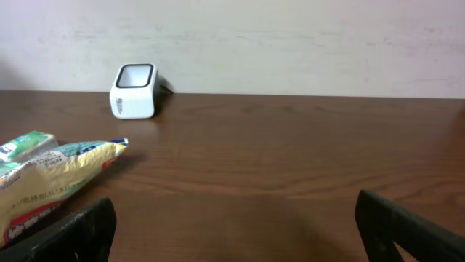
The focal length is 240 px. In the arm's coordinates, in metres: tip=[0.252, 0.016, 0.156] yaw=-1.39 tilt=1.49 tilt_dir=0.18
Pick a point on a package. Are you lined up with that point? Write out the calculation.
Package: pixel (39, 182)
Going straight down, the gripper lands: below the image
Error right in the image ≈ -0.204 m
Error up in the image ≈ 0.124 m
Image right, in the arm's axes = (cos(yaw), sin(yaw)) = (cos(-1.39), sin(-1.39)) = (0.180, -0.984)
Image up, in the arm's axes = (-sin(yaw), cos(yaw)) = (0.984, 0.180)
Move = error right × image right + error up × image up = -0.204 × (0.180, -0.984) + 0.124 × (0.984, 0.180) = (0.085, 0.223) m
New position = tip + move = (0.252, 0.016) + (0.085, 0.223) = (0.337, 0.239) m
Distance to move = √(0.085² + 0.223²) = 0.239 m
Lined up (within 0.02 m)? 0.239 ≥ 0.02, so no
